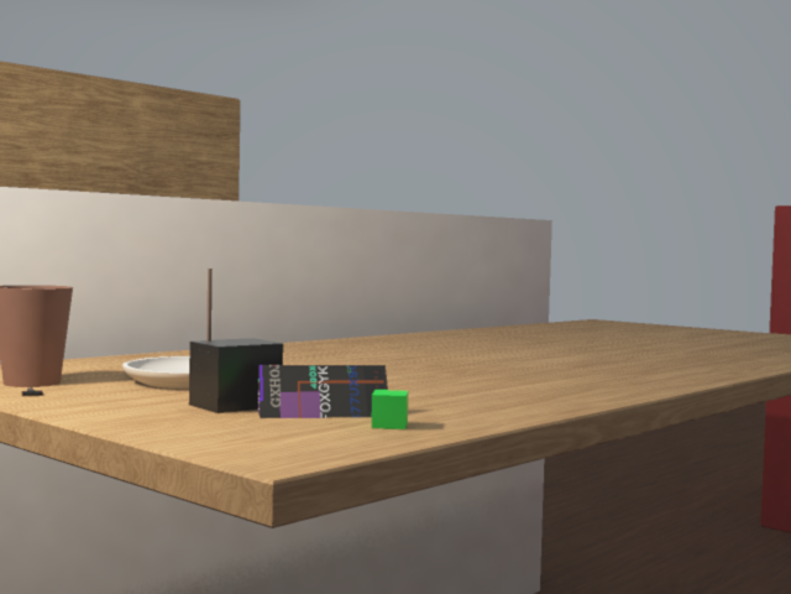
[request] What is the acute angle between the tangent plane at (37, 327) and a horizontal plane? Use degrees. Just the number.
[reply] 83
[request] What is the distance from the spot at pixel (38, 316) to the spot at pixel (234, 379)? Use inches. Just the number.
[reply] 9.3
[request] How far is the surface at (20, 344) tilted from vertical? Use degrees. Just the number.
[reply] 7
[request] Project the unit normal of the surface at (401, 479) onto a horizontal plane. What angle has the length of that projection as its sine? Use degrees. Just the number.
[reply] 90
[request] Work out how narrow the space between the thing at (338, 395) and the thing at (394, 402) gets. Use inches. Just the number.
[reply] 0.9
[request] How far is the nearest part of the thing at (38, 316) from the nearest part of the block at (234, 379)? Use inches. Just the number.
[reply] 6.8
